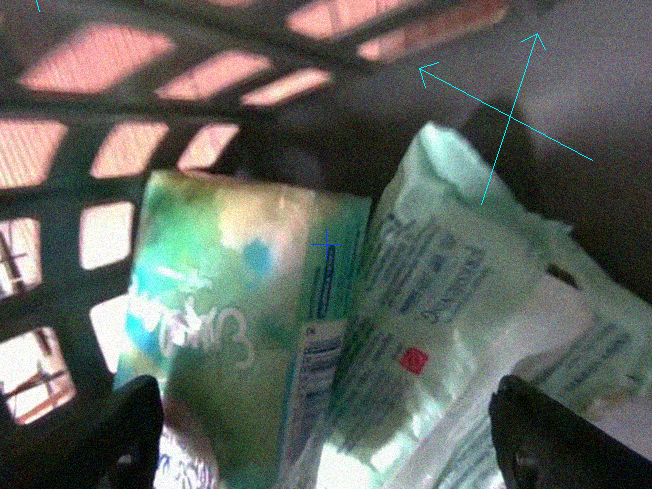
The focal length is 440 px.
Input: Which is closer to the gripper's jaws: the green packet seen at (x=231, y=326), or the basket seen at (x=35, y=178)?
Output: The green packet
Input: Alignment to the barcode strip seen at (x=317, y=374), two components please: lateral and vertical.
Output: 0.0 cm to the left, then 1.0 cm up
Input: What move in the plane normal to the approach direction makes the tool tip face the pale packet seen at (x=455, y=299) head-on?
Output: 2.8 cm to the right, then 2.3 cm up
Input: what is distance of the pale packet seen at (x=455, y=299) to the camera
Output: ~8.9 cm
